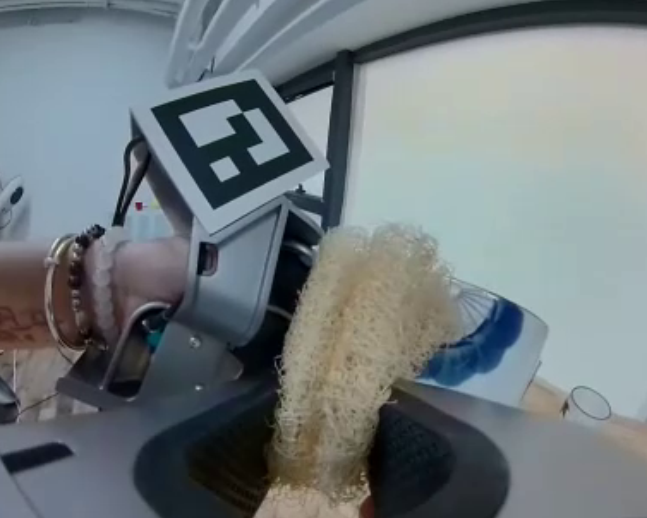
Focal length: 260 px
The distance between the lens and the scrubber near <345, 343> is 8.6 centimeters.
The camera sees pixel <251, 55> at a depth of 152.9 centimeters.
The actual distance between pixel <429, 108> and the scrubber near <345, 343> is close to 115.5 centimeters.
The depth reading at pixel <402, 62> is 99.1 centimeters.
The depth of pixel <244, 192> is 9.1 centimeters.
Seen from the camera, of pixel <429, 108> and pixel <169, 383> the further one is pixel <429, 108>.
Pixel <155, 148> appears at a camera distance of 8.0 centimeters.
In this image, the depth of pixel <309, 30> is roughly 98.2 centimeters.
